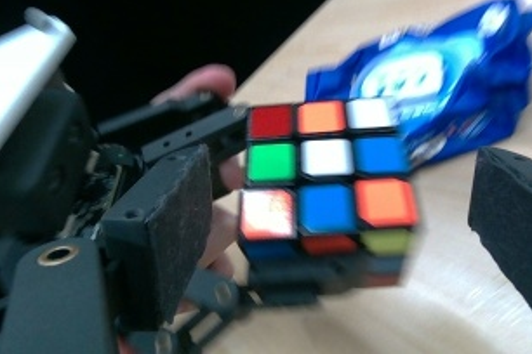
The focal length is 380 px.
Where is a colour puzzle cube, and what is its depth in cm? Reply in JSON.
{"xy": [331, 217], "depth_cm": 11.4}
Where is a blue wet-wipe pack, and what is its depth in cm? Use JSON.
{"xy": [447, 72], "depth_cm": 29.1}
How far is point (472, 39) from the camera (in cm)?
30.2
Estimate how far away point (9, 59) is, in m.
0.11
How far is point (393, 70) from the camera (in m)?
0.32
